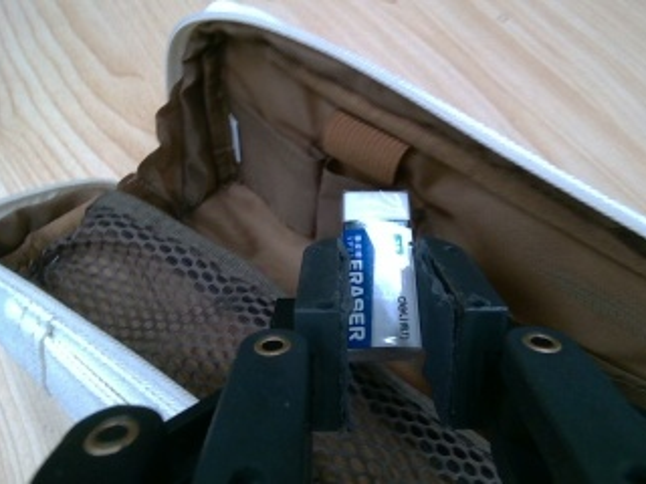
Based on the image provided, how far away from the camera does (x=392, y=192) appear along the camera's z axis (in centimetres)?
12.3

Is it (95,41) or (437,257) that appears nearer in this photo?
(437,257)

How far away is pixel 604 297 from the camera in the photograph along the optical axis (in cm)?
11.0

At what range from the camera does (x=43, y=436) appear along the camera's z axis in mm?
173

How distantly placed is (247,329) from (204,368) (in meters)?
0.01

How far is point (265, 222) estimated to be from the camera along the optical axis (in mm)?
201

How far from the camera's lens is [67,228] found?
147 mm

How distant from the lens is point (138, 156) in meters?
0.23

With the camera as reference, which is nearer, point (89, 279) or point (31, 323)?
point (31, 323)

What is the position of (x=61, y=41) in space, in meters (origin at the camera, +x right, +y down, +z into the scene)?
(-0.153, -0.118, 0.262)

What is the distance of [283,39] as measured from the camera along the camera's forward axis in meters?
0.12

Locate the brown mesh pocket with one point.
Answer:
(168,293)

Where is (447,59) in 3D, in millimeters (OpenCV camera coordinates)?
(73, -108, 255)

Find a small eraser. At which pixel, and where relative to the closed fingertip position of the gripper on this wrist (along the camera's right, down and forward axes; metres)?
[376, 273], offset (-0.002, 0.000, -0.016)

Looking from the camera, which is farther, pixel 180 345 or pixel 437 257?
pixel 180 345

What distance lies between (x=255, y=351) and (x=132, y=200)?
100 millimetres

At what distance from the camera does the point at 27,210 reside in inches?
5.54

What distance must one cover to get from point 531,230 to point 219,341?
0.301ft

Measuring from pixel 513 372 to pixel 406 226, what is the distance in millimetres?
44
